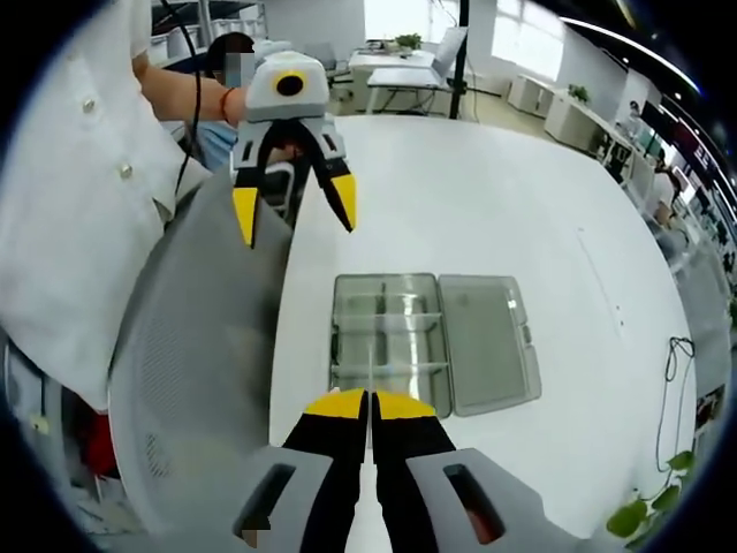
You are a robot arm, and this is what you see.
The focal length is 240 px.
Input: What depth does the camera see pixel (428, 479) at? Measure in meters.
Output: Measured from the camera, pixel (428, 479) is 0.046 m away.
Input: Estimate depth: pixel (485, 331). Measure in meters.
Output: From the lens, pixel (485, 331) is about 0.261 m away.
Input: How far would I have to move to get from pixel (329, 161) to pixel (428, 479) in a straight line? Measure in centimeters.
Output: Measured in 3D, the distance from pixel (329, 161) to pixel (428, 479) is 22.1 cm.
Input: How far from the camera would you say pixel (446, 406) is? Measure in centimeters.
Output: The z-distance from the camera to pixel (446, 406) is 20.9 cm.
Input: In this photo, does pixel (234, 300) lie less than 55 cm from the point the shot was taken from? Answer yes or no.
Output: Yes.
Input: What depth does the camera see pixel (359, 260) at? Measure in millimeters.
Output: The depth of pixel (359, 260) is 346 mm.
